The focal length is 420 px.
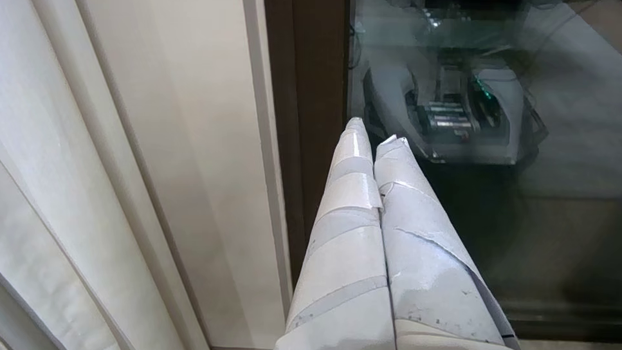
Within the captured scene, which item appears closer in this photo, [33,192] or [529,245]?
[33,192]

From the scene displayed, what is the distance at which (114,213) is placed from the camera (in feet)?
1.670

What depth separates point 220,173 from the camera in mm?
599

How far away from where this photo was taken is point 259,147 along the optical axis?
564 millimetres

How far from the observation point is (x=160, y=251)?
2.031 feet

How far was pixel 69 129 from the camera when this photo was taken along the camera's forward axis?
43.9cm

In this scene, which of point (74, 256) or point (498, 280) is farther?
point (498, 280)

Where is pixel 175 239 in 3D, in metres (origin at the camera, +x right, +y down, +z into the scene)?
(-0.221, 0.106, 0.700)

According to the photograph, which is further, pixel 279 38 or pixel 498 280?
pixel 498 280

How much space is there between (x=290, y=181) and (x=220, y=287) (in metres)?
0.247

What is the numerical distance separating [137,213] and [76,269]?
96 millimetres

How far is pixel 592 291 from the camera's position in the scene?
3.043 feet

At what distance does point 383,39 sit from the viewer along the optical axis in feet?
1.864

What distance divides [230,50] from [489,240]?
634 millimetres

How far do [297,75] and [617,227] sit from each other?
0.694 metres

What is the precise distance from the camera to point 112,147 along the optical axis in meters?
0.498

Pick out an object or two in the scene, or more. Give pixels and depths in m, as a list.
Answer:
- curtain [21, 173]: 0.421 m

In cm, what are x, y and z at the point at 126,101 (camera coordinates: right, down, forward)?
(-22.7, -9.0, 53.2)
